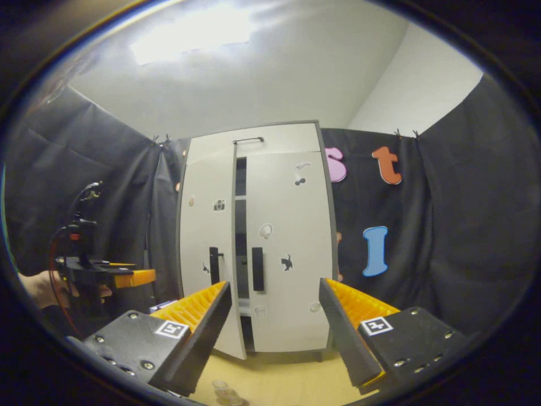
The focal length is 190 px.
What's farther from the viewpoint: point 375,247 or point 191,91?
point 191,91
I want to know how far point 368,110 is from the camera. [centimeters] Round it.
178
Compare point 149,294 with point 267,167: which one is closer to the camera?
point 267,167
depth of point 243,73
[centimeters] Round it.
151
What is the true 3D distance from point 191,91 to point 375,247? [centimeters] Round it.
251
